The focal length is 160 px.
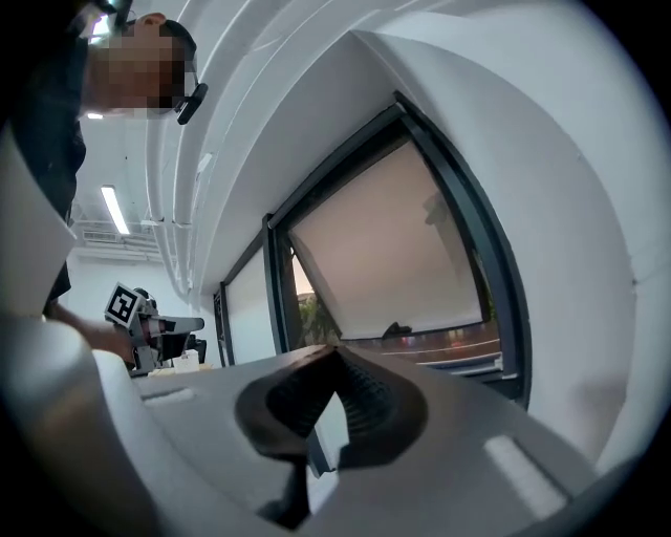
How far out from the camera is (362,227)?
71.7 cm

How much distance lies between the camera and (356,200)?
697 millimetres

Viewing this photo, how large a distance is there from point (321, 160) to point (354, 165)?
183 millimetres

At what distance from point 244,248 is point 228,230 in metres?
0.326

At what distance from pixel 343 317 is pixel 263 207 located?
0.817 meters

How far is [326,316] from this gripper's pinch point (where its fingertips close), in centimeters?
91.9

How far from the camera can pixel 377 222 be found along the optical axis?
0.668 m

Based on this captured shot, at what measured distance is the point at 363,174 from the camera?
64.6cm

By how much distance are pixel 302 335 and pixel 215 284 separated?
2.016m

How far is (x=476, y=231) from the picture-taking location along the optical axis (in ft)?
0.928

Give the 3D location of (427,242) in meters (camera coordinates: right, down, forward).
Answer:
(0.359, -0.097, 0.572)

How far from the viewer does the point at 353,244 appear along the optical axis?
76.5 centimetres

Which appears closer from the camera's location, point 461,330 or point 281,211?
point 461,330

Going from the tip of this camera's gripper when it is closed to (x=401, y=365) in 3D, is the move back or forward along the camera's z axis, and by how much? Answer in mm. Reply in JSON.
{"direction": "back", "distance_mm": 31}

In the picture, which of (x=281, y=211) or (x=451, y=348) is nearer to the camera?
(x=451, y=348)

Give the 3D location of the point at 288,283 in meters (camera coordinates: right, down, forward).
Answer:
(-0.268, 0.093, 0.870)

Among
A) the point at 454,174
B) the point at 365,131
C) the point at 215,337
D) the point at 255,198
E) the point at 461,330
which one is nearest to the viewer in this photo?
the point at 454,174

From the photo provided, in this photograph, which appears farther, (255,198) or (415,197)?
(255,198)

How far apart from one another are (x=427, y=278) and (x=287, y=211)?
2.403ft

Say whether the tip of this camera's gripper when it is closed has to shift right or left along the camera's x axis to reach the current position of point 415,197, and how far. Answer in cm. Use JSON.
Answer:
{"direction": "right", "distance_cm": 31.6}

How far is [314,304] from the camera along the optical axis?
0.962 meters

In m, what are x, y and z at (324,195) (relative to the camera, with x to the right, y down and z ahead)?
(-0.058, -0.351, 0.732)

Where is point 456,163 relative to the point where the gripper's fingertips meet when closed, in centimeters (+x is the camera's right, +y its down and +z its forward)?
(29.3, -30.2, 17.5)

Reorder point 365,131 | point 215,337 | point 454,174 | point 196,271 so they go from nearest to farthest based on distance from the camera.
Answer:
point 454,174 < point 365,131 < point 196,271 < point 215,337

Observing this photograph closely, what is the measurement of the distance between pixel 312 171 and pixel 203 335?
3262 millimetres

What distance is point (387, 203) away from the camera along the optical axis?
0.622 meters

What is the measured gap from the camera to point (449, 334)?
574 millimetres
